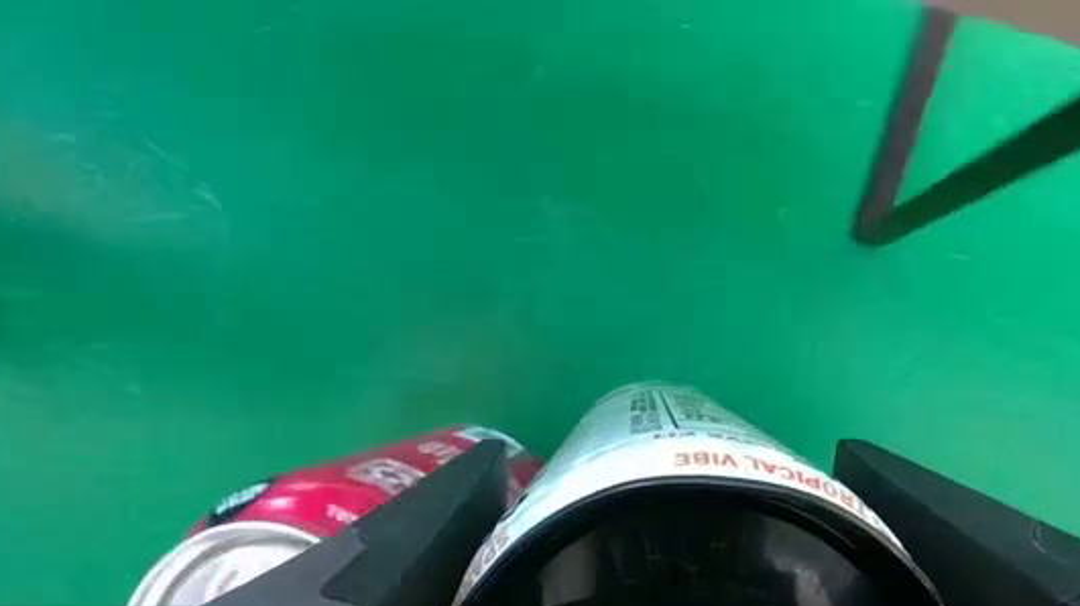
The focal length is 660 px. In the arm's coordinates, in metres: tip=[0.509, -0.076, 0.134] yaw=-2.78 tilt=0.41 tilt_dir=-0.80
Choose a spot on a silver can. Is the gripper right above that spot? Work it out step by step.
Silver can: at (670, 458)
Going straight down, the gripper lands at: (692, 480)
Gap right in the picture: about 0.000 m
Gap up in the picture: about 0.008 m
Picture right, in the arm's axes = (cos(yaw), sin(yaw)) = (cos(-2.78), sin(-2.78)) = (-0.935, -0.354)
Picture up, in the arm's axes = (-sin(yaw), cos(yaw)) = (0.354, -0.935)
Move = gap right * picture right + gap up * picture up = 0.000 * (-0.935, -0.354) + 0.008 * (0.354, -0.935) = (0.003, -0.007) m
New position = tip + move = (0.509, -0.076) + (0.003, -0.007) = (0.512, -0.083) m
Distance to move = sqrt(0.003^2 + (-0.007)^2) = 0.008 m
Lined up (within 0.02 m)? 0.008 < 0.02, so yes
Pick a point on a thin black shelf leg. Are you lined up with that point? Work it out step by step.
Thin black shelf leg: at (904, 141)
Going straight down, the gripper lands at: (692, 480)
Gap right in the picture: about 0.068 m
Gap up in the picture: about 0.107 m
Picture right, in the arm's axes = (cos(yaw), sin(yaw)) = (cos(-2.78), sin(-2.78)) = (-0.935, -0.354)
Picture up, in the arm's axes = (-sin(yaw), cos(yaw)) = (0.354, -0.935)
Move = gap right * picture right + gap up * picture up = 0.068 * (-0.935, -0.354) + 0.107 * (0.354, -0.935) = (-0.026, -0.124) m
New position = tip + move = (0.509, -0.076) + (-0.026, -0.124) = (0.483, -0.200) m
Distance to move = sqrt((-0.026)^2 + (-0.124)^2) = 0.127 m
Lined up (within 0.02 m)? 0.127 >= 0.02, so no
